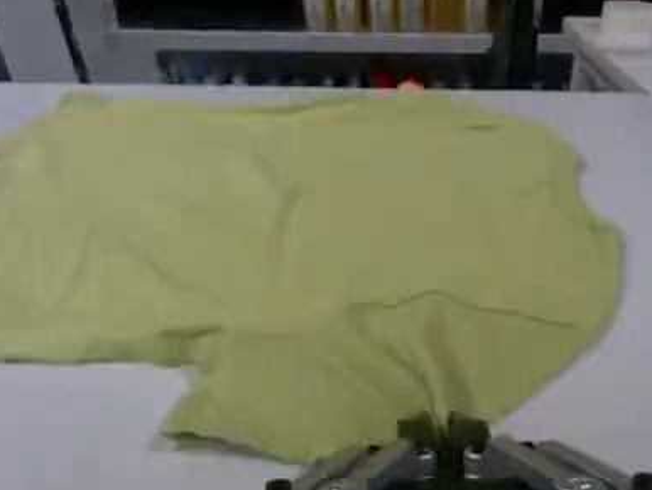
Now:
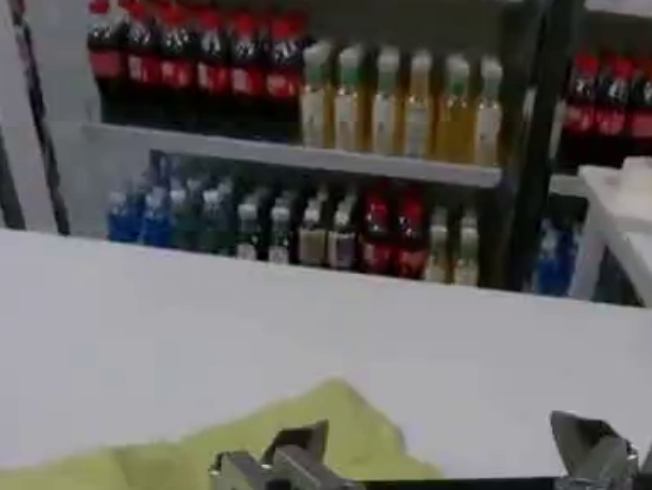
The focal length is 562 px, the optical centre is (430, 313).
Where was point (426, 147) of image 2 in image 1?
[421, 19]
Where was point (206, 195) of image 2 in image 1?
hidden
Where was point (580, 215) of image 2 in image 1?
[566, 72]
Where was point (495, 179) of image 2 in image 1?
[487, 45]
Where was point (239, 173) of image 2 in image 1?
[248, 68]
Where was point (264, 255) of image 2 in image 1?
hidden
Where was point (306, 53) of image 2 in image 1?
out of view
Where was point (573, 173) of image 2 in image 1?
[557, 29]
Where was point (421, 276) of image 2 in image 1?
hidden
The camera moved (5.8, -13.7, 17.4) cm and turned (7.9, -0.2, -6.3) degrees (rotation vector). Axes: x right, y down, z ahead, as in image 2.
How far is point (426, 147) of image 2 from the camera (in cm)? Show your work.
In image 1: (421, 19)
Lens distortion: small
Without the rotation = (421, 19) rotated by (-7.9, 0.2, 6.3) degrees = (450, 112)
Parallax in y = 112 − 147 = -35 px
Pixels from centre = 112 − 313 = -201 px
Depth = (focal length × move down − pixels from centre × move ahead) ÷ parallax = (562 × (-13.7) − (-201) × 17.4) ÷ (-35) = (-7699.4 − (-3497.4)) ÷ (-35) = -4202 ÷ (-35) = 120.1 cm
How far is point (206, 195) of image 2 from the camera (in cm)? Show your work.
In image 1: hidden, so can't triangulate
Depth ≈ 125.1 cm
